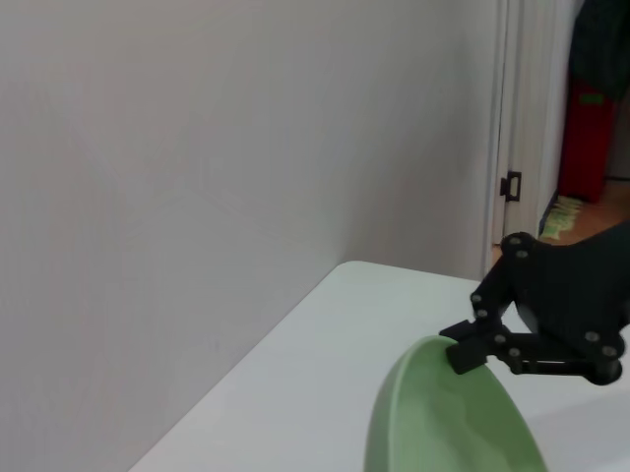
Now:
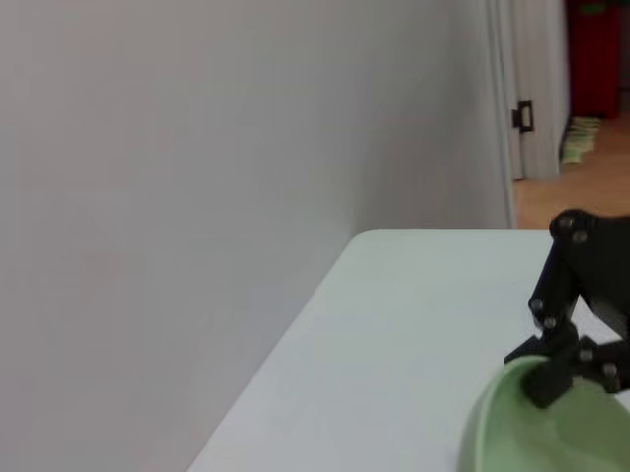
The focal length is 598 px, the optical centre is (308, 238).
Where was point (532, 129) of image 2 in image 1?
[517, 199]
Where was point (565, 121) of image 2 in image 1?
[550, 198]
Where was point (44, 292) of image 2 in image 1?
[65, 254]
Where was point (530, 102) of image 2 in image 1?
[519, 174]
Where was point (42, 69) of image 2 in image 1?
[103, 57]
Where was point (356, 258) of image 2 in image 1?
[339, 283]
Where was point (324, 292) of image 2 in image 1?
[304, 309]
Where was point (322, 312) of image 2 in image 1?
[300, 327]
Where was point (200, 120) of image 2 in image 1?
[225, 129]
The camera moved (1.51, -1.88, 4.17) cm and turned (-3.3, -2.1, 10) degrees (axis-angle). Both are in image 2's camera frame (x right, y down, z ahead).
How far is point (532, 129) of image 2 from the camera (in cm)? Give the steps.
Match in image 1: (517, 199)
Lens distortion: small
Corrected for the turn = (517, 199) rotated by (3.3, 2.1, -10) degrees = (530, 125)
Disparity in y = 125 − 129 = -4 px, too small to triangulate
Depth by eye ≈ 211.4 cm
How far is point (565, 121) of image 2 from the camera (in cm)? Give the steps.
Match in image 1: (550, 198)
Lens distortion: small
Corrected for the turn = (550, 198) rotated by (3.3, 2.1, -10) degrees = (564, 118)
Disparity in y = 118 − 121 = -3 px, too small to triangulate
Depth by eye ≈ 231.6 cm
